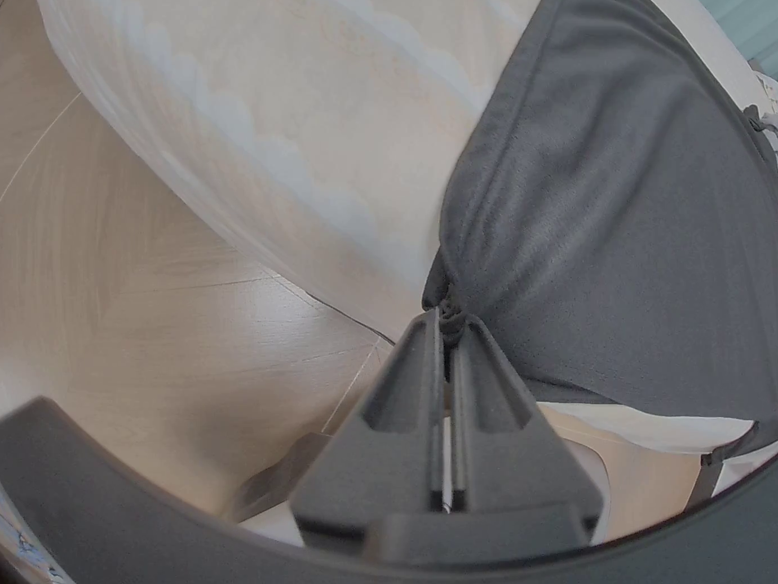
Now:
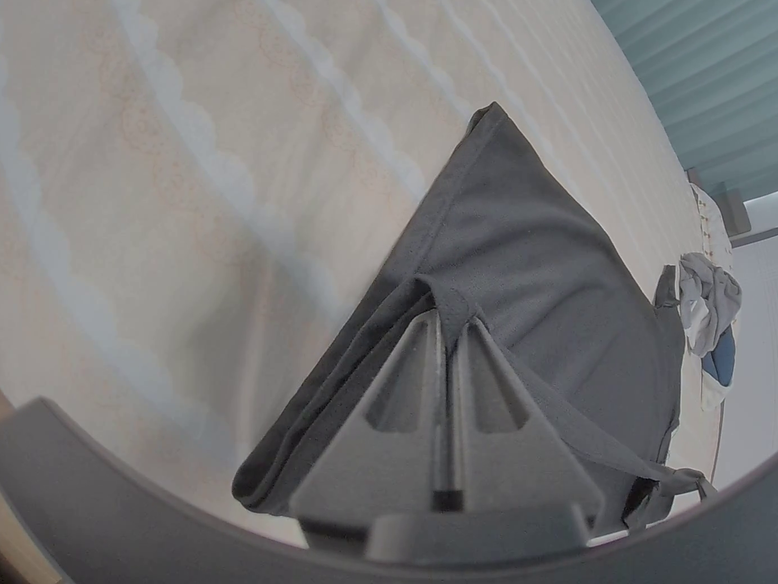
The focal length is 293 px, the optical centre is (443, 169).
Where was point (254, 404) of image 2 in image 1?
[488, 62]
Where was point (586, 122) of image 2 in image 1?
out of view
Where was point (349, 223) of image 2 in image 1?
out of view
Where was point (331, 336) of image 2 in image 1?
[523, 34]
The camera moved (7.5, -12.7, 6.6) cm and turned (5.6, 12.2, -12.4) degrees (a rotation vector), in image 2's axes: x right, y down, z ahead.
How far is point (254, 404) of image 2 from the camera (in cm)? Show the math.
Same point in image 1: (488, 62)
Lens distortion: too large to triangulate
Depth by eye ≈ 8.2 cm
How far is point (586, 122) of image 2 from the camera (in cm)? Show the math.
Same point in image 1: out of view, so can't triangulate
Depth by eye ≈ 38.7 cm
